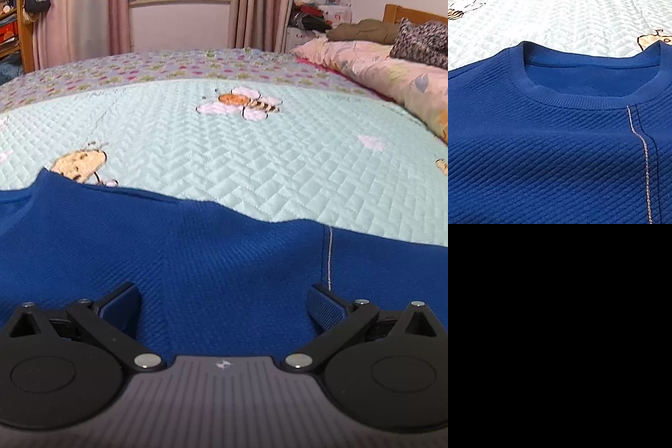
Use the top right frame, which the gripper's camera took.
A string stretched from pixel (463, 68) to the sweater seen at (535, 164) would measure 0.15 m.
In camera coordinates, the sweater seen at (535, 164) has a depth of 0.16 m.
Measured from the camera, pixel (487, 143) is 0.17 m away.
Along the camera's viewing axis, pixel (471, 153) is 0.16 m out.
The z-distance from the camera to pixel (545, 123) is 0.20 m.
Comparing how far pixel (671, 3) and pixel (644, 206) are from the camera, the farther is pixel (671, 3).
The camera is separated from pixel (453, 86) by 0.24 m.
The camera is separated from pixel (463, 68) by 0.27 m.
